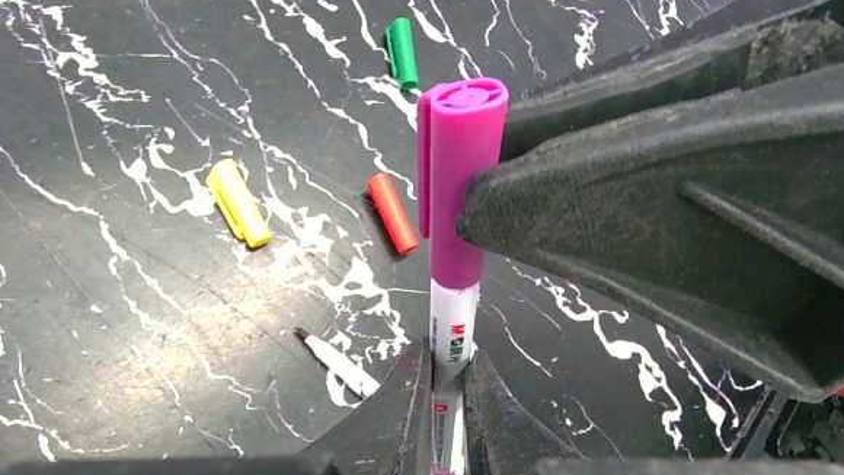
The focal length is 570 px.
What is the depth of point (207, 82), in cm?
28.1
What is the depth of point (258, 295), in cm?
26.7
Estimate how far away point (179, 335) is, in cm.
24.7
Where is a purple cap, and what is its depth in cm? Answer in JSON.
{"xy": [460, 115], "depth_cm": 8.6}
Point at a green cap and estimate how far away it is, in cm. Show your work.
Location: (399, 38)
Endpoints: (396, 19), (407, 89)
Span in the image = √((407 - 396)² + (89 - 19)²) = 71 px
Physical span ≈ 4.2 cm
Depth = focal length × physical span / span in the image = 570 × 4.2 / 71 = 33.7 cm
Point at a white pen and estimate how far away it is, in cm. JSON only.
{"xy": [325, 353], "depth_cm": 26.8}
